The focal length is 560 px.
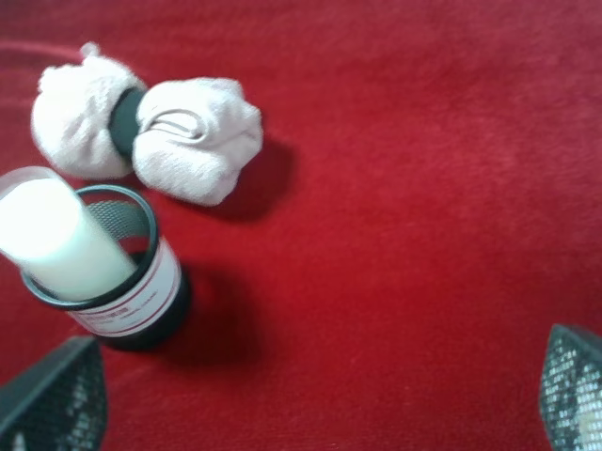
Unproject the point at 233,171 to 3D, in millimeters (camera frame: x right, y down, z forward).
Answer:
(-52, -47, 454)

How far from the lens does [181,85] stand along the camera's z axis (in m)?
0.443

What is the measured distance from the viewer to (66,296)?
34.1cm

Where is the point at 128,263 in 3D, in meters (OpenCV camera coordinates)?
(-0.111, 0.022, 0.372)

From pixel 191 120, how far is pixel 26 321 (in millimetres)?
203

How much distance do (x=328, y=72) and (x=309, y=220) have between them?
163mm

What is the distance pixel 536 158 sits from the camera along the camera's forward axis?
47.0cm

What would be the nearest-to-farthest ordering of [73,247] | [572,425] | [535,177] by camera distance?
[572,425] → [73,247] → [535,177]

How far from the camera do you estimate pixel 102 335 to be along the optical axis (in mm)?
398

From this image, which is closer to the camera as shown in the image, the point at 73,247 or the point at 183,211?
the point at 73,247

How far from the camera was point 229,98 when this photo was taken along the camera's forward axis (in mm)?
442

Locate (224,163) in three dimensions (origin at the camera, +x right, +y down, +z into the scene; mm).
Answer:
(-57, -51, 433)

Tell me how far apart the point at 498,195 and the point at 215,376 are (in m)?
0.261

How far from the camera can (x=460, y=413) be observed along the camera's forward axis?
0.378 m

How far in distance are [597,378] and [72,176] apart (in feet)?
1.572

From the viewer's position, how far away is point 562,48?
525mm

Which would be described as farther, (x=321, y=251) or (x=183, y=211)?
(x=183, y=211)

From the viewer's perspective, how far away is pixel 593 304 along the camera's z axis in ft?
1.328

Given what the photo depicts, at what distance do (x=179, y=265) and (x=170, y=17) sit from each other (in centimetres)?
30.7

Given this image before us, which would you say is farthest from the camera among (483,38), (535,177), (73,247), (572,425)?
(483,38)

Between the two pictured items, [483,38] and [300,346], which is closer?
[300,346]

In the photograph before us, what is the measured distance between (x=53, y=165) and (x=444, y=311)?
1.188 ft

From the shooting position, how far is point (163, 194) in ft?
1.602
